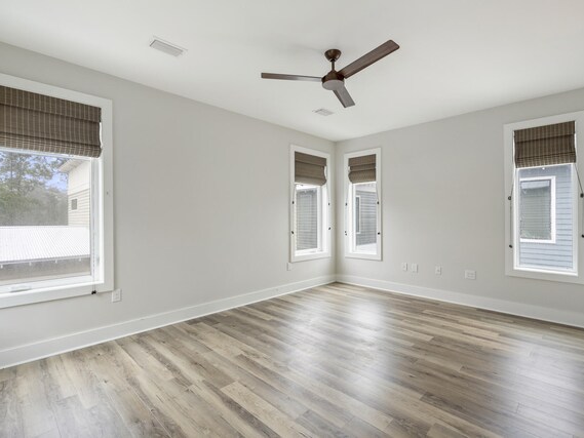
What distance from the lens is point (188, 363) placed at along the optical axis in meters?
2.60

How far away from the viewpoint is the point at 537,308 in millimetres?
3643

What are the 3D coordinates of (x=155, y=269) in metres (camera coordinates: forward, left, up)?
(3.46, 1.53, -0.57)

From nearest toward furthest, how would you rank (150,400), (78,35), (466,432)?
(466,432)
(150,400)
(78,35)

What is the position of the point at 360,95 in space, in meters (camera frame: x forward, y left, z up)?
(3.61, -0.82, 1.46)

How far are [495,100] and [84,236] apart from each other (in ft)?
16.1

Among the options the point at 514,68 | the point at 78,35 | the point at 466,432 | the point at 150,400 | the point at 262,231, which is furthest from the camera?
the point at 262,231

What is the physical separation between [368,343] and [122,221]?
2790 millimetres

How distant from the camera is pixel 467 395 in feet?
6.81

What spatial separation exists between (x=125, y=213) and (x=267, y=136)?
7.62 ft

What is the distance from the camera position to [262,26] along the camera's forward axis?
234cm

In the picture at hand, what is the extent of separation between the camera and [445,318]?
12.0ft

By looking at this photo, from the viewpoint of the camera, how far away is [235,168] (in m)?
4.25

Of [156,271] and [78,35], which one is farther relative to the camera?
[156,271]

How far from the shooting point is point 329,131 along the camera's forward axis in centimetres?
514

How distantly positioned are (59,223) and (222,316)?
78.7 inches

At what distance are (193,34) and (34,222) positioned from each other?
219 centimetres

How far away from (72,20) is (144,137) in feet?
4.04

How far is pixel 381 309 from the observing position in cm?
401

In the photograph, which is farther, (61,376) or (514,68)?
(514,68)

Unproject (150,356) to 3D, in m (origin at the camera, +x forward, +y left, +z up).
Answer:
(2.74, 1.26, -1.23)

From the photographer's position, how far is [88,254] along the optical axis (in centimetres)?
309
